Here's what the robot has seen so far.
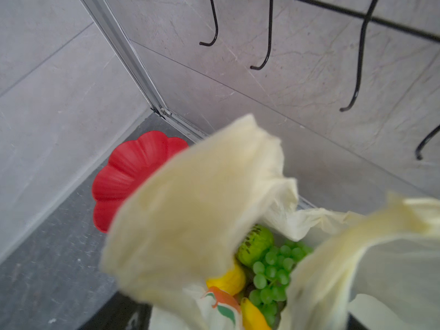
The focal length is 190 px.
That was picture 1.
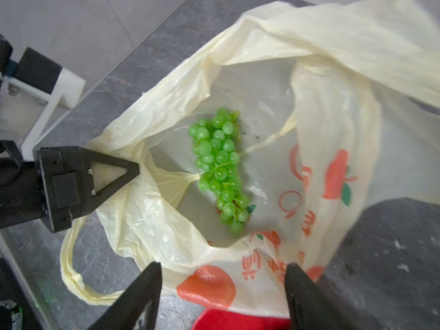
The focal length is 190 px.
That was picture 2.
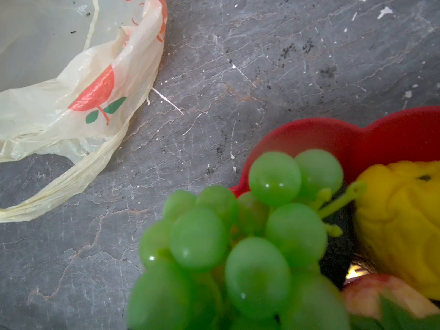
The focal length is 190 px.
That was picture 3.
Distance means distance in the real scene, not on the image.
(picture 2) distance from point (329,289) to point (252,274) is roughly 12.1 cm
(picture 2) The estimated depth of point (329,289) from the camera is 22.9 cm.
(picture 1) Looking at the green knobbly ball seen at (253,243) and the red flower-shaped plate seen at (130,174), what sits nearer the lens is the green knobbly ball.
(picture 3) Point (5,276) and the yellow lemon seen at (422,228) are 53.8 cm apart.
